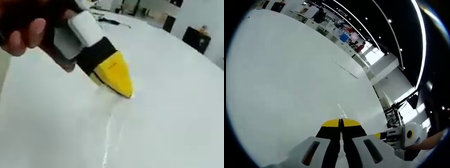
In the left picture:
What's the range from the camera to the white table near column 214, row 160? No need to be exact.
28 centimeters.
Estimate the camera's range to the spot at column 178, row 17. No need to be exact.
Somewhere near 241 centimeters.
What's the z-distance of the spot at column 196, row 159 from the camera? No need to be exact.
Roughly 27 centimeters.
Depth to the spot at column 190, row 150, please. No need to be exact.
Approximately 29 centimeters.
The spot at column 105, row 81 and the spot at column 208, row 122: how much farther off is the second one? No need to be exact.
by 22 centimeters
